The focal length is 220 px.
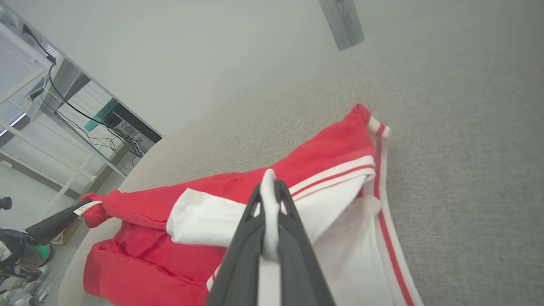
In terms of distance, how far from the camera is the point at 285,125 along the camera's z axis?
11.55 inches

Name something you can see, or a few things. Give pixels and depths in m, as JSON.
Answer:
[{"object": "computer", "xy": [118, 120], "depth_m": 1.449}]

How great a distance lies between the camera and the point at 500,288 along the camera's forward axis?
97 mm

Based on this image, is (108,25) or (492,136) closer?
(492,136)

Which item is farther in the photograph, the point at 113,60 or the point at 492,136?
the point at 113,60

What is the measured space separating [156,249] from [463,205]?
309 mm

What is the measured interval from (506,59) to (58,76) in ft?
4.840

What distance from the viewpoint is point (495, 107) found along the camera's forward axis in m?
0.156

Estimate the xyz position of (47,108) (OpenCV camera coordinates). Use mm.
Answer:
(-1258, -250, 1173)

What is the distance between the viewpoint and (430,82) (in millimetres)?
207

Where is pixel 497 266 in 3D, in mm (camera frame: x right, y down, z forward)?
(114, 57, 102)

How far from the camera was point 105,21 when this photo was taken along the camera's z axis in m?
0.762

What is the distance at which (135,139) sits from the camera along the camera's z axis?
151.6cm

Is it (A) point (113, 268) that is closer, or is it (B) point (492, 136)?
(B) point (492, 136)

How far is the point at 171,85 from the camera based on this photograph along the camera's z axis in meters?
0.896

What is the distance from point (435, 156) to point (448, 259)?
0.072 meters

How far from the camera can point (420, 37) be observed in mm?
273

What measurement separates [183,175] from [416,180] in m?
0.352
